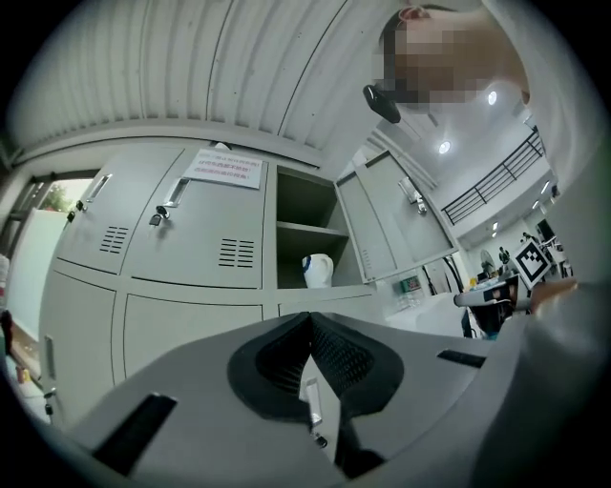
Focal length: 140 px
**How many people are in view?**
Just one

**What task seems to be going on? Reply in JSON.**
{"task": "using a gripper at an open locker that has a white item inside"}

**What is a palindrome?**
A palindrome is a word or phrase that reads the same forwards and backwards.

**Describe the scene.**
A fisheye view shows a bank of light grey metal lockers in a bright indoor space, with one locker door standing open. A white item sits on a shelf inside it, and a dark-lined gripper is in the foreground. A person with a blurred face is at the upper right, and a railing and work area are visible behind.

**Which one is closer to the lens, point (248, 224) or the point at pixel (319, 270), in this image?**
Point (248, 224)

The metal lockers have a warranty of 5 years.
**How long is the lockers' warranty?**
5 years

